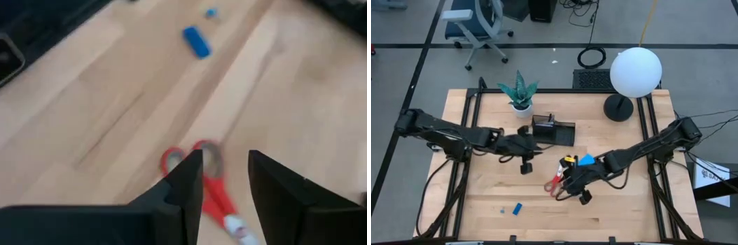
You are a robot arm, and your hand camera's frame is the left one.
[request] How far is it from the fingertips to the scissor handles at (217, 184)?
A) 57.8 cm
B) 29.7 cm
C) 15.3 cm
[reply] C) 15.3 cm
